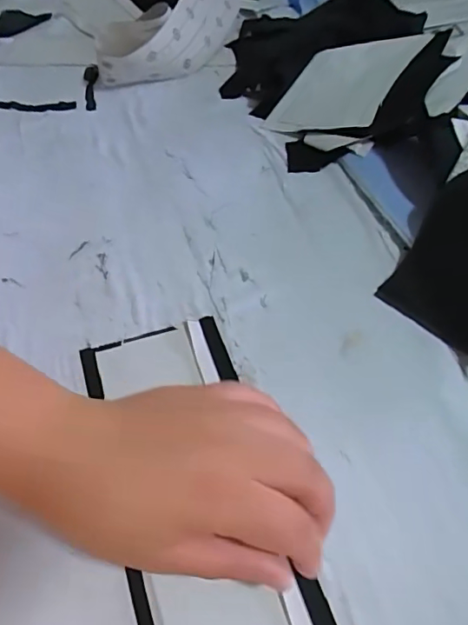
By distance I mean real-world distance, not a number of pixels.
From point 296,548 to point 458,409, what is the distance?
0.145m

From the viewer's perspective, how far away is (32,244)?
362 millimetres

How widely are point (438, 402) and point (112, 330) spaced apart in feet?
0.675

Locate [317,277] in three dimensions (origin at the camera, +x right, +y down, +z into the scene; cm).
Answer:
(5.7, -2.4, 34.4)

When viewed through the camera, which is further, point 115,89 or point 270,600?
point 115,89

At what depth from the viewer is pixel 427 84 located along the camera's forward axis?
39.7 centimetres

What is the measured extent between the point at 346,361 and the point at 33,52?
0.445m

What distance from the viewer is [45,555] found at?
25.1cm

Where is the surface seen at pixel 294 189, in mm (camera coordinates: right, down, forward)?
(48, -99, 400)

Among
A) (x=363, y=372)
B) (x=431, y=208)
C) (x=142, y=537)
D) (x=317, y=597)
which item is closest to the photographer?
(x=142, y=537)

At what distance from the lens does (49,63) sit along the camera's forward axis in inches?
19.50

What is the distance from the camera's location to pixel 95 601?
0.795 feet

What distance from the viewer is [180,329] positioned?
32.7 cm

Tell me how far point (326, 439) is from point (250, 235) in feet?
0.510

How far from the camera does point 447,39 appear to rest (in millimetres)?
416

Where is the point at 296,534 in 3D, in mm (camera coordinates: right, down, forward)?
(25, 90, 205)

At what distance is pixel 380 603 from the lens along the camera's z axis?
0.805 feet

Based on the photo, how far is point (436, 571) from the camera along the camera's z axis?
25.1cm

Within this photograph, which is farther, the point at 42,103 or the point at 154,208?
the point at 42,103

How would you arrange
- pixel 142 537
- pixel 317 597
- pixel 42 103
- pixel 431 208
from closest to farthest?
1. pixel 142 537
2. pixel 317 597
3. pixel 431 208
4. pixel 42 103

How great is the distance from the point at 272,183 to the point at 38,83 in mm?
260

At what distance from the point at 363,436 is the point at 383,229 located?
6.17 inches

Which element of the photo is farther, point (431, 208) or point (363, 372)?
point (431, 208)
